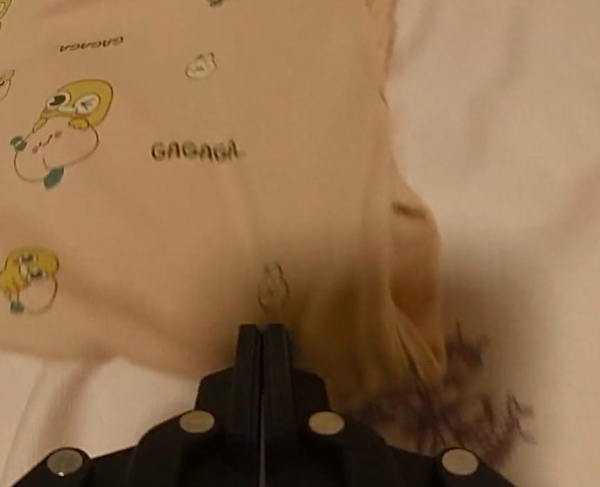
Query: How far is the spot at (194, 222) from me, looking through this camera? I need it in centimeters. Tell me briefly.
Result: Seen from the camera, the spot at (194, 222) lies at a depth of 12.1 cm.
Query: How far is the spot at (351, 357) from me, looking through this camera? I need it in centimeters. Tell me briefly.
Result: Seen from the camera, the spot at (351, 357) lies at a depth of 10.6 cm.
Query: How far is the spot at (160, 311) from me, looking through this camera? I need it in centimeters. Tell me briefly.
Result: Seen from the camera, the spot at (160, 311) lies at a depth of 11.3 cm.
Query: How far is the spot at (221, 109) from me, looking through this camera? I need it in centimeters. Tell me briefly.
Result: Seen from the camera, the spot at (221, 109) lies at a depth of 13.4 cm.
Query: How far is the spot at (94, 429) from me, looking through this camera? I need it in centimeters. Tell me briefly.
Result: Seen from the camera, the spot at (94, 429) lies at a depth of 10.1 cm.
